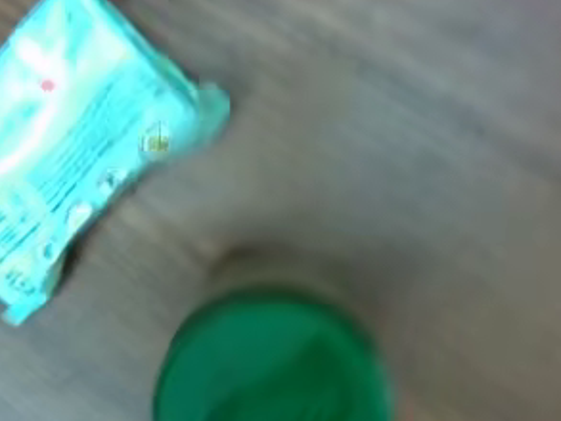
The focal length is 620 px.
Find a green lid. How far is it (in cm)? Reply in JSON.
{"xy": [276, 406], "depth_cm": 16.3}
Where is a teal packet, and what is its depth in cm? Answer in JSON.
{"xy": [50, 134], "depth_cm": 21.7}
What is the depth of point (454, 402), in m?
0.249
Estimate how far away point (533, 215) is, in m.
0.232
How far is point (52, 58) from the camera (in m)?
0.208
